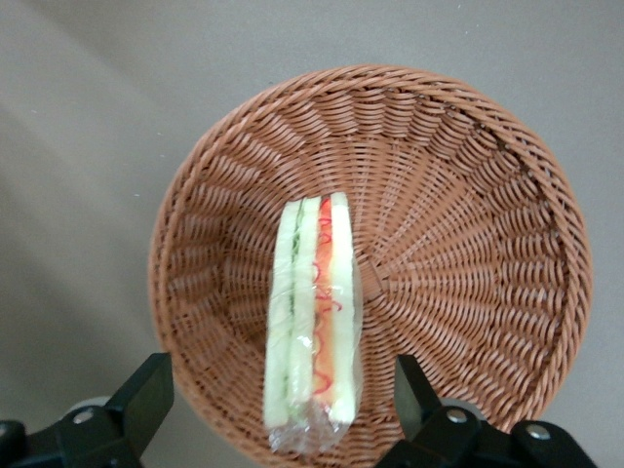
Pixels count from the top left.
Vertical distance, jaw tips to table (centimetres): 14.7
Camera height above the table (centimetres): 30.1
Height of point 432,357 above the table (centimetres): 1.6
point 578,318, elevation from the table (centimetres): 5.6
